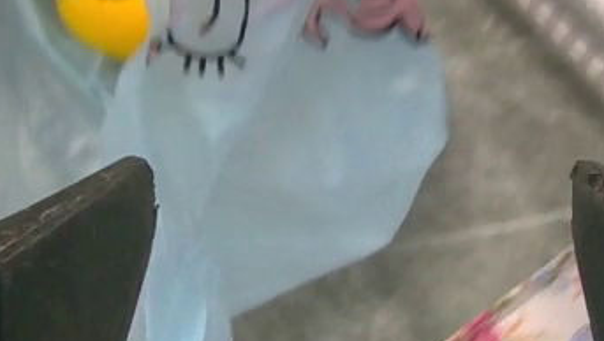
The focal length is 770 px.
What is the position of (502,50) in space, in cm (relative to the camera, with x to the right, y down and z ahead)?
(12.5, -7.5, 46.1)

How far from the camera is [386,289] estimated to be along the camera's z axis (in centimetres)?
43.7

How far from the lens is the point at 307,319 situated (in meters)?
0.437

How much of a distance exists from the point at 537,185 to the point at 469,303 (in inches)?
3.14

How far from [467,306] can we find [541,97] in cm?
13.3

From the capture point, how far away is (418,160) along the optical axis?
1.167 feet

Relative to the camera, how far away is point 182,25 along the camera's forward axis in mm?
291

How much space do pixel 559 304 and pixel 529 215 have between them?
0.053 meters

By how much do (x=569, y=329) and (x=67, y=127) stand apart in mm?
310

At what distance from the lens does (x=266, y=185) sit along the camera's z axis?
0.330 metres

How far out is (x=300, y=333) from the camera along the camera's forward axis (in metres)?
0.436

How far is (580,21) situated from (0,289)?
1.145 feet

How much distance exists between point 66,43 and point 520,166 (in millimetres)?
283

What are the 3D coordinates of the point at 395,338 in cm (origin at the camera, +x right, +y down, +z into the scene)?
(5.3, 9.2, 43.2)

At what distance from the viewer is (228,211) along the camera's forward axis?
32.3 cm

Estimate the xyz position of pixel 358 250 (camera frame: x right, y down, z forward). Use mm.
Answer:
(27, 36, 356)

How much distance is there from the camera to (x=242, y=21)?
11.57 inches

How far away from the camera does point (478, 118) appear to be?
454 millimetres
